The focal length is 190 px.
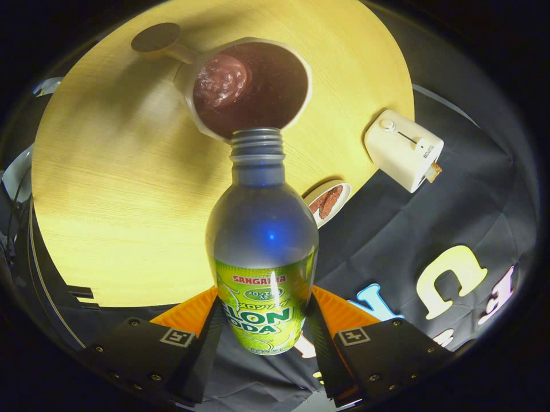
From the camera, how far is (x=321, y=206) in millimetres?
517

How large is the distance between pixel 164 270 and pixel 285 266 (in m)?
0.462

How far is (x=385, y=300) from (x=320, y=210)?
494mm

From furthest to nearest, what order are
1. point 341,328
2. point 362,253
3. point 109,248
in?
point 362,253 → point 109,248 → point 341,328

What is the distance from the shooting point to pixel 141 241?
0.986ft

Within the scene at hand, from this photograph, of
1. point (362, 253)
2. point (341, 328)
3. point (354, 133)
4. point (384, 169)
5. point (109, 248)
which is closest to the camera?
point (341, 328)

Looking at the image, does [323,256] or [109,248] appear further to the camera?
[323,256]

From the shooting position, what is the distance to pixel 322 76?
23.8cm

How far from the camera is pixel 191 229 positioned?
0.353m

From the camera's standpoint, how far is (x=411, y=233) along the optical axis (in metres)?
0.546

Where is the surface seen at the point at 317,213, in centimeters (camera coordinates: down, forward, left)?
(2.3, 53.3, -12.2)

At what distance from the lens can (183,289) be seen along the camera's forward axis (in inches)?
20.70

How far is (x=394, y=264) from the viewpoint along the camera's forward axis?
55.8 cm

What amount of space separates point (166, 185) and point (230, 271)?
0.782ft

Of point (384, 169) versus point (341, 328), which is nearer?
point (341, 328)

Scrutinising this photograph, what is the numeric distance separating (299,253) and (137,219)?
1.016ft

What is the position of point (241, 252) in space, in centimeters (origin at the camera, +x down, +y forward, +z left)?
(2.4, 8.1, 1.5)

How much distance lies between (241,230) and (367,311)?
0.770 metres

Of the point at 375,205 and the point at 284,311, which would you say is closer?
the point at 284,311

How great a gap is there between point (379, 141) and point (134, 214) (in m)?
0.532

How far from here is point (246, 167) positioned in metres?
0.088

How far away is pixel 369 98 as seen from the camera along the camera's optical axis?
0.316m

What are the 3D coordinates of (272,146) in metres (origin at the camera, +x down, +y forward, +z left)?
(-0.033, 0.087, 0.001)
